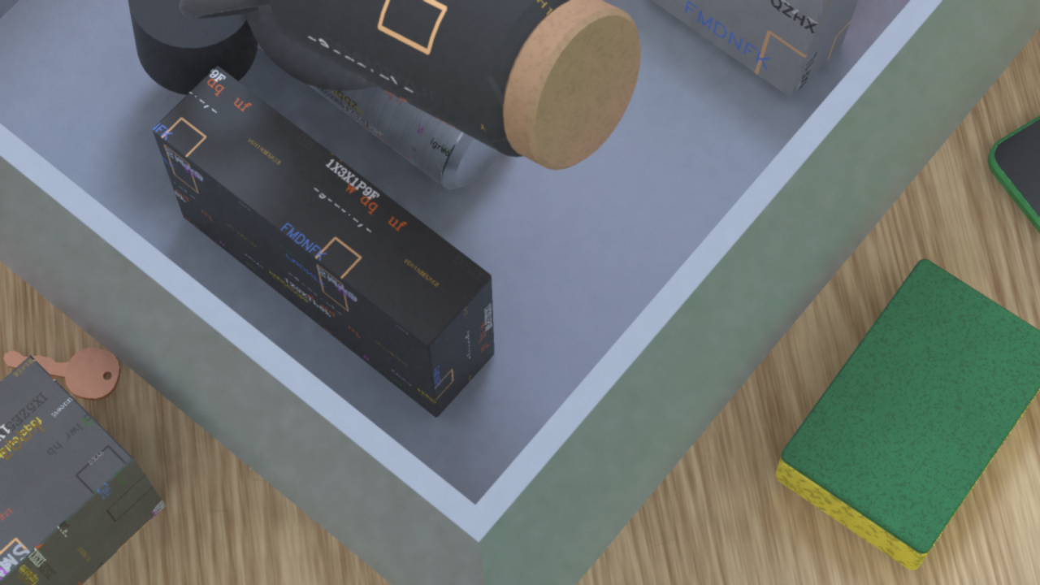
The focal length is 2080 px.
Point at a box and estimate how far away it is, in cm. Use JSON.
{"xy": [328, 240], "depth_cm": 86.2}
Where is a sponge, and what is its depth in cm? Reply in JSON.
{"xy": [915, 414], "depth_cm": 88.6}
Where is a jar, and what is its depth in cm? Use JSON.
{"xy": [487, 65], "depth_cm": 72.5}
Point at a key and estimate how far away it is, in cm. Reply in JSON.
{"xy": [80, 371], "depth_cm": 93.7}
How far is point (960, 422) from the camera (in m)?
0.89
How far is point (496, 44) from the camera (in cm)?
72.3
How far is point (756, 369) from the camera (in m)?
0.93
